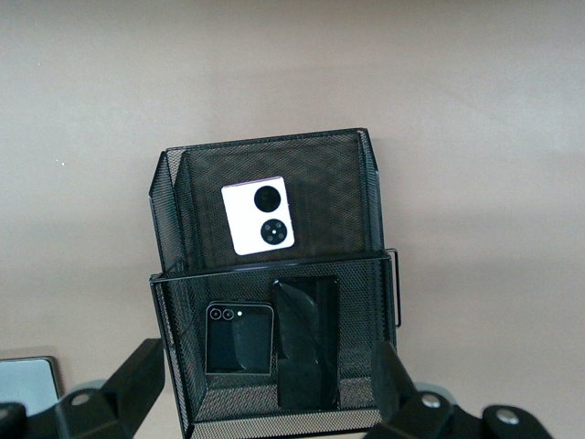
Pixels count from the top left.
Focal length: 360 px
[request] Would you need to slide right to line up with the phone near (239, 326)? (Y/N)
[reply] N
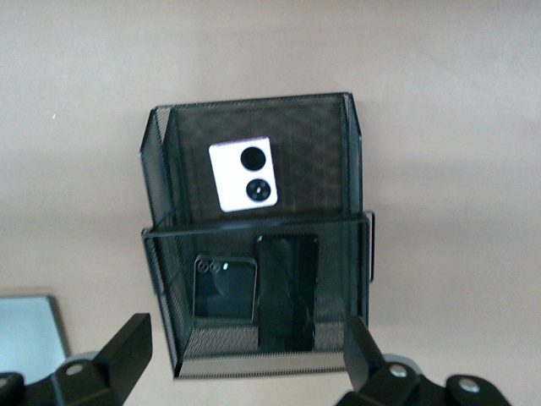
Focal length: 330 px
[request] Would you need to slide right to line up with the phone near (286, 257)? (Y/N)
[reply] Y
